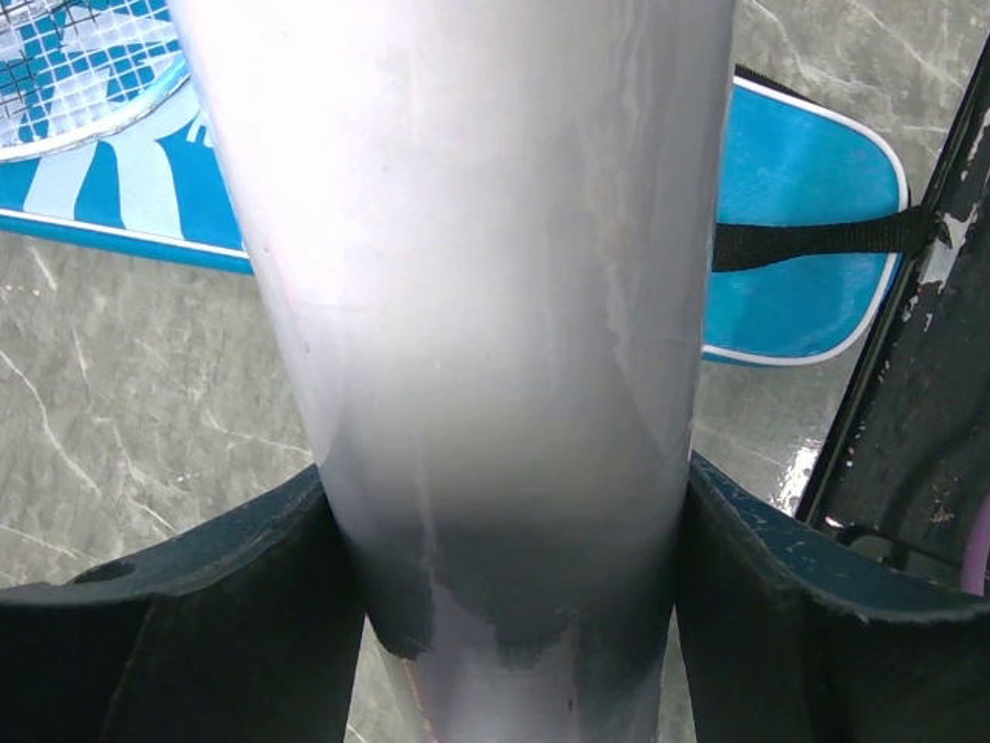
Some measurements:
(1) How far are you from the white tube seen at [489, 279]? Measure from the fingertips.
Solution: approx 0.087 m
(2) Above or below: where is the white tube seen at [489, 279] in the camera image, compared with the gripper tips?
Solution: above
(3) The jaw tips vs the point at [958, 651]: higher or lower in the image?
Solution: higher
